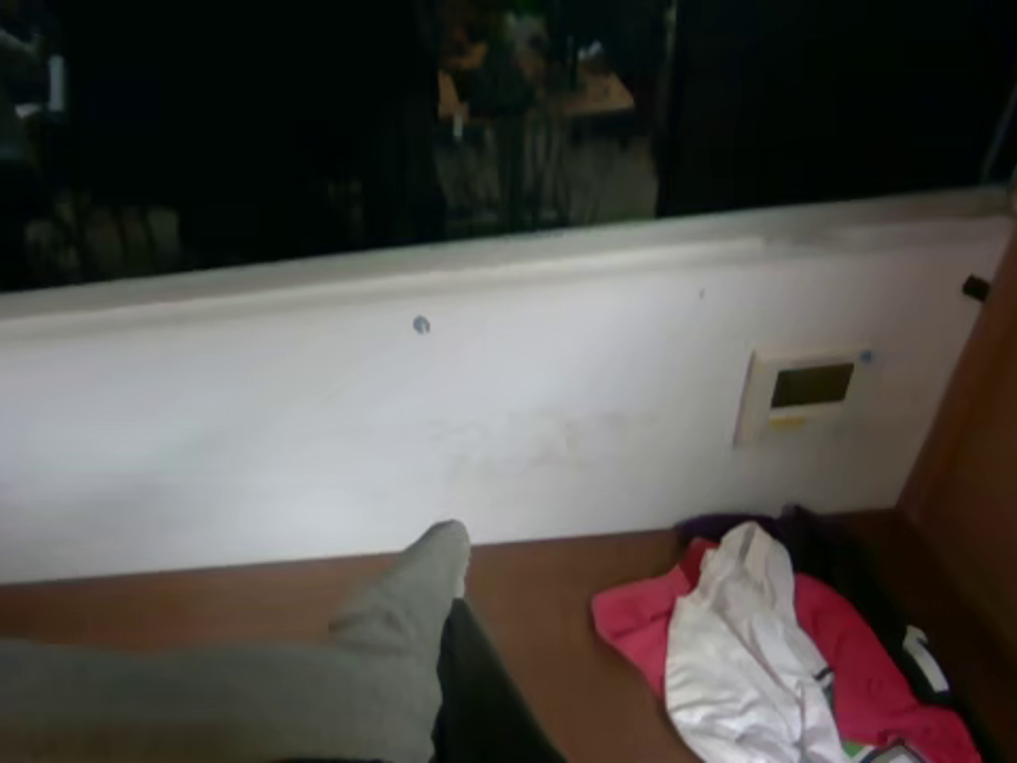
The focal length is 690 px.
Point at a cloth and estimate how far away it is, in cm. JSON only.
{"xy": [748, 670], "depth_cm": 67.7}
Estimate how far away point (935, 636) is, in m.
0.721
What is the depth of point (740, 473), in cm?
82.0
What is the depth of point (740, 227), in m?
0.674
